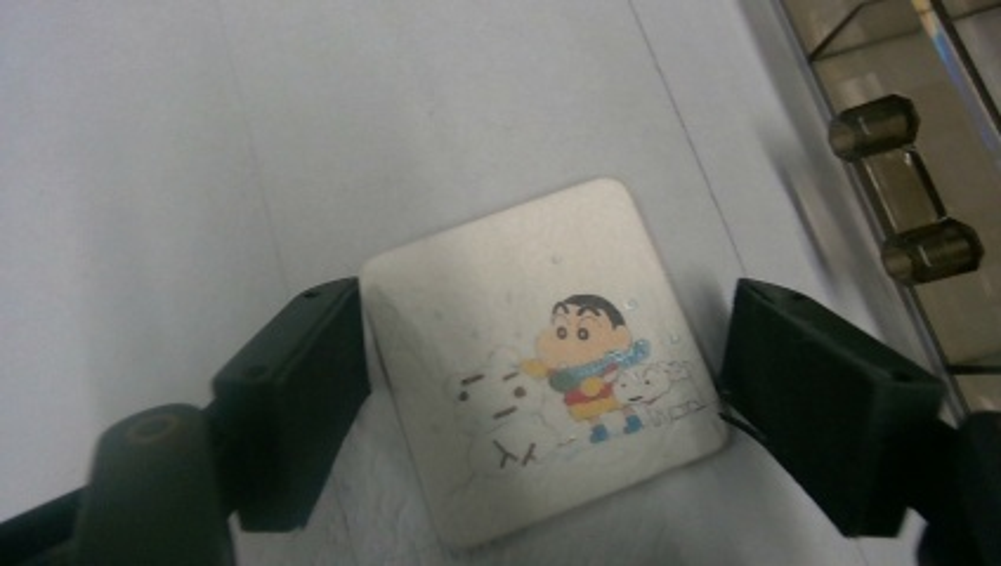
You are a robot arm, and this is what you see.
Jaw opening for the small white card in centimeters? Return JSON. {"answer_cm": 6}
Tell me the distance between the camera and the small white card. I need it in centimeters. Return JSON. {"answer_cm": 10}
